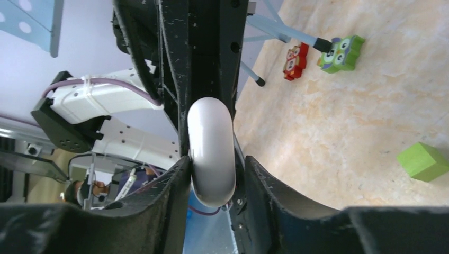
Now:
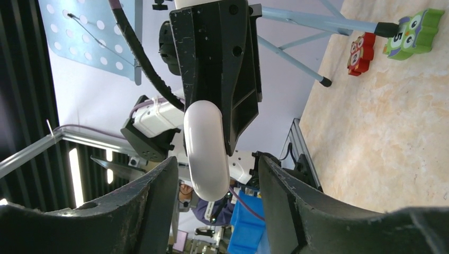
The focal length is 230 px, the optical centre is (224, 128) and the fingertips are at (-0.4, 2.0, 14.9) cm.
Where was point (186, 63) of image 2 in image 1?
[176, 49]
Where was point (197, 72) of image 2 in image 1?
[190, 62]
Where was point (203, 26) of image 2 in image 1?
[193, 10]
